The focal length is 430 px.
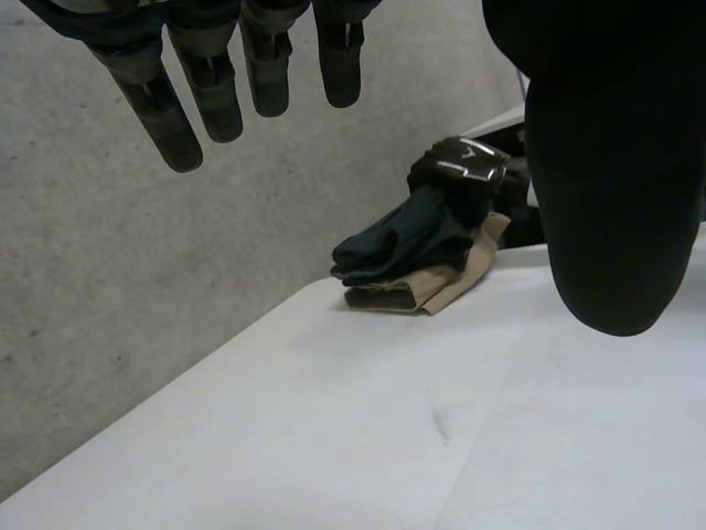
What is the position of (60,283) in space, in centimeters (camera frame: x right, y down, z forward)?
(-41.3, 2.0, 60.3)

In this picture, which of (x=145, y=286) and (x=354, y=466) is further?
(x=145, y=286)

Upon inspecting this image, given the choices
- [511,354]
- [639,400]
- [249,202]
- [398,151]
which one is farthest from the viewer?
[398,151]

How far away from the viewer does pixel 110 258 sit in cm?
65.8

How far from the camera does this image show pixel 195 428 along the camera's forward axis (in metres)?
0.51

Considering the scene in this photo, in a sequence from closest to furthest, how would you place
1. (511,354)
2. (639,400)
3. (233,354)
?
(639,400), (511,354), (233,354)

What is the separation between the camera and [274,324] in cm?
78.8

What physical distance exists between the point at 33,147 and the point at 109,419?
1.315 feet

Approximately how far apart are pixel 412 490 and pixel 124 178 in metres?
0.64

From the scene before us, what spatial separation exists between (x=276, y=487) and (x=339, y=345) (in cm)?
24.7

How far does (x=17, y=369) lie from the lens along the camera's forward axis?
0.56 m

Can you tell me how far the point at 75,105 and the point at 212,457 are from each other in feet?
1.82

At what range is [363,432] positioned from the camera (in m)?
0.39

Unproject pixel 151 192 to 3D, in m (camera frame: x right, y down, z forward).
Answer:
(-0.338, -0.127, 0.721)

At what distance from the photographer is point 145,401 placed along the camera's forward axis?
67.2 centimetres

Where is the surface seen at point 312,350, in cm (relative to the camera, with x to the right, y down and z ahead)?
(-5.8, 11.4, 60.6)

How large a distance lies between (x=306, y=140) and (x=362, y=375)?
2.292ft

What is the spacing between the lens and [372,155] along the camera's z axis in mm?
1238

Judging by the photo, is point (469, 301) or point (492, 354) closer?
point (492, 354)

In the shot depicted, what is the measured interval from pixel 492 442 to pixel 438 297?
268mm

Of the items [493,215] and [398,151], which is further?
[398,151]

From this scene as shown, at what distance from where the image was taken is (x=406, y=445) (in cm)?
35.6

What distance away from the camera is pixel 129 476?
18.36 inches
